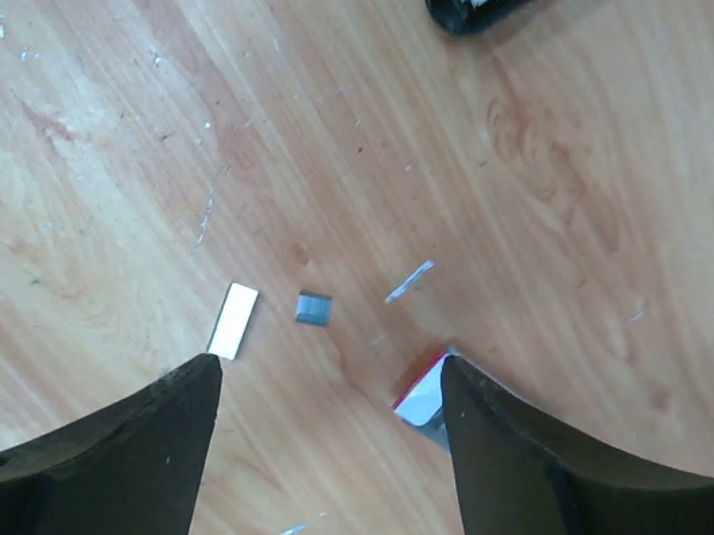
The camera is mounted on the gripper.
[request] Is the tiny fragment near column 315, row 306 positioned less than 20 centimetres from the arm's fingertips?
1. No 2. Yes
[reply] 2. Yes
